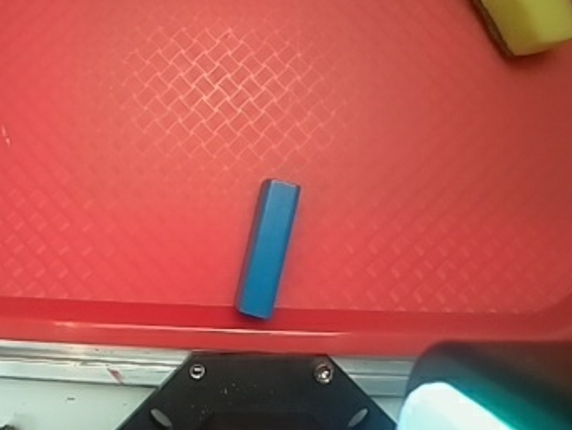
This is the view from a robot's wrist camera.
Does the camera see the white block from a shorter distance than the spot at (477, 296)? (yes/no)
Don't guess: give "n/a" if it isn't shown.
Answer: n/a
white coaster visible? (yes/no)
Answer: no
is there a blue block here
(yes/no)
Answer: yes
